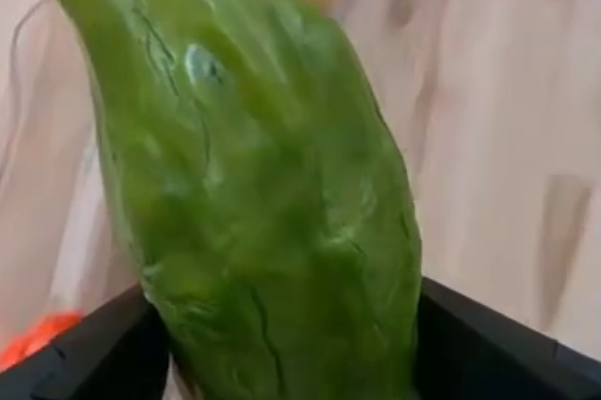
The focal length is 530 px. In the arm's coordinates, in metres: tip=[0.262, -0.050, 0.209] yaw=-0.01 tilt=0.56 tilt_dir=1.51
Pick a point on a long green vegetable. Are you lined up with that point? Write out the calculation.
Long green vegetable: pixel (258, 224)
Where the gripper would land: (294, 304)
Error right in the image ≈ -0.009 m
Error up in the image ≈ 0.010 m
Image right, in the arm's axes = (cos(yaw), sin(yaw)) = (cos(-0.01), sin(-0.01)) = (1.000, -0.010)
Image up, in the arm's axes = (-sin(yaw), cos(yaw)) = (0.010, 1.000)
Move = error right × image right + error up × image up = -0.009 × (1.000, -0.010) + 0.010 × (0.010, 1.000) = (-0.009, 0.010) m
Target = tip + move = (0.262, -0.050) + (-0.009, 0.010) = (0.253, -0.040) m
Length of the move = √((-0.009)² + 0.010²) = 0.013 m
Lined up (within 0.02 m)? 0.013 < 0.02, so yes
